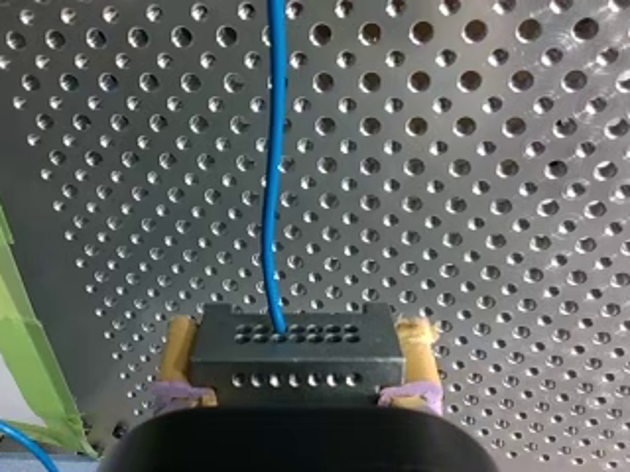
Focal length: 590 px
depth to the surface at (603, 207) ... 27.3 centimetres.
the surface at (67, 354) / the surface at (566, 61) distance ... 34.8 centimetres.
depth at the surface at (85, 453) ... 46.8 centimetres.
